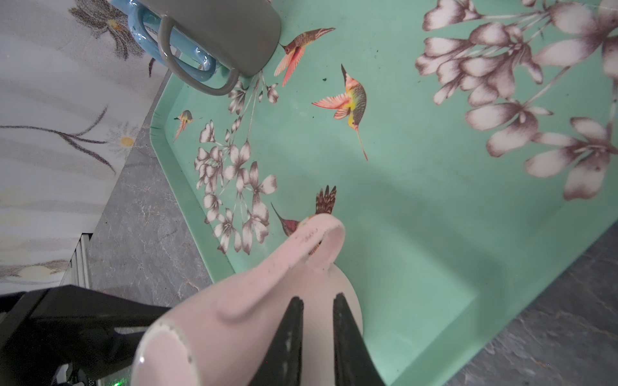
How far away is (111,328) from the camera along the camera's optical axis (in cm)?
14.4

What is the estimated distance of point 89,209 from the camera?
48.0 centimetres

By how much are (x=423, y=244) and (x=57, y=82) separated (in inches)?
22.38

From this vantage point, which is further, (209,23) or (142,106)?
(142,106)

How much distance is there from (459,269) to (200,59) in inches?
12.42

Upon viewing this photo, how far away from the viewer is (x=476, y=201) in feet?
0.41

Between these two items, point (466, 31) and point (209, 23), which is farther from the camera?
point (209, 23)

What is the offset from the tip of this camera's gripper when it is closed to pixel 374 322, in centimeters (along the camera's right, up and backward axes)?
(3.9, -3.3, -4.7)

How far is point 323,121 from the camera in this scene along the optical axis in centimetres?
18.8

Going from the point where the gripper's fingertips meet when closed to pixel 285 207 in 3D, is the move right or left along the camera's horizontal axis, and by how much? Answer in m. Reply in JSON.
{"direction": "left", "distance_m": 0.026}

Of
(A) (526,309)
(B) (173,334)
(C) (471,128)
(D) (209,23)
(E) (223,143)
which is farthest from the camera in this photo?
(E) (223,143)

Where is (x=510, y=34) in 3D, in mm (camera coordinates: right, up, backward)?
(114, 83, -128)

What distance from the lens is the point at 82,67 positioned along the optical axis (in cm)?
36.4

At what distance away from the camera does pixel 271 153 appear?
21.5 cm

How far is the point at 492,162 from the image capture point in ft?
0.40

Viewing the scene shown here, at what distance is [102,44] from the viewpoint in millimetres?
365

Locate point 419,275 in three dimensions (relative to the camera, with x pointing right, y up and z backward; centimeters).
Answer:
(6.3, -5.1, -13.2)

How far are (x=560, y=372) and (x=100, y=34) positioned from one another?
617mm

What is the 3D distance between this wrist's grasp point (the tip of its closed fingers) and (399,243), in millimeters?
74

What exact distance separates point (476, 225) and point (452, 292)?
0.04m

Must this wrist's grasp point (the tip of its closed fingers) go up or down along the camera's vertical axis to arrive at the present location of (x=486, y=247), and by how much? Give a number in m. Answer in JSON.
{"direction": "up", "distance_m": 0.019}

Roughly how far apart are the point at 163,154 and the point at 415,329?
365mm

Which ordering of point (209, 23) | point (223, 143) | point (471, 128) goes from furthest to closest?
point (223, 143) > point (209, 23) > point (471, 128)

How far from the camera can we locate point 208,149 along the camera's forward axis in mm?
278

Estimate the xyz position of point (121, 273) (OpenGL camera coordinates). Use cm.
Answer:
(-32.4, -13.8, -36.3)

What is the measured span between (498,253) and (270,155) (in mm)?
183

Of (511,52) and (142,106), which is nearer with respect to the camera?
(511,52)
